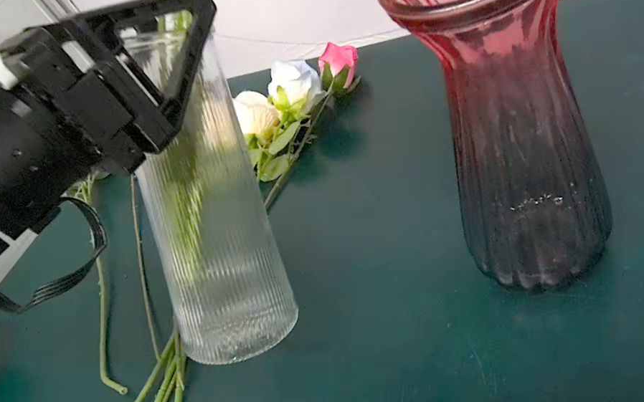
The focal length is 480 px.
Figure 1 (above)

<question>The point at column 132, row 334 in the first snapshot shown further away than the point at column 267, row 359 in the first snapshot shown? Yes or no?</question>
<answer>yes</answer>
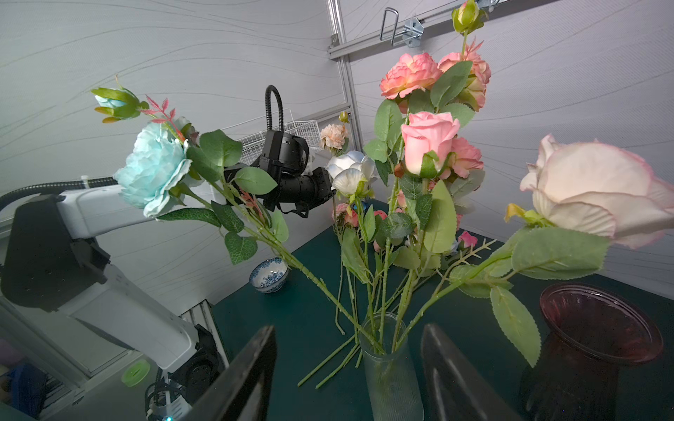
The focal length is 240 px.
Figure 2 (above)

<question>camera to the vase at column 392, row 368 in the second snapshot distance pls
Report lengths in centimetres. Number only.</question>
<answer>31.1</answer>
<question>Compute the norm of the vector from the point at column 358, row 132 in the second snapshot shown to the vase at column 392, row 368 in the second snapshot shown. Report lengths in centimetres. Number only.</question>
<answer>87.2</answer>
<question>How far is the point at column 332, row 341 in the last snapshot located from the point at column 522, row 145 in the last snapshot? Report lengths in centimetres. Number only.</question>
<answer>64.4</answer>
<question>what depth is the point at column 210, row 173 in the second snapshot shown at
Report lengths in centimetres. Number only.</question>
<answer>20.5</answer>
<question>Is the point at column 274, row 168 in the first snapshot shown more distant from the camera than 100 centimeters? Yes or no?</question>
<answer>no</answer>
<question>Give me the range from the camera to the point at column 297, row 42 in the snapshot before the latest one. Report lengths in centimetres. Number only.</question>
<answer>81.5</answer>
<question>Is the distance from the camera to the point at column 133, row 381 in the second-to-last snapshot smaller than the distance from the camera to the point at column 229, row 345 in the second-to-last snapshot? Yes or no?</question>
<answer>no</answer>
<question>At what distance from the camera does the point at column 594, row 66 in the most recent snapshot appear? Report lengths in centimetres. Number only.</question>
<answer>44.7</answer>
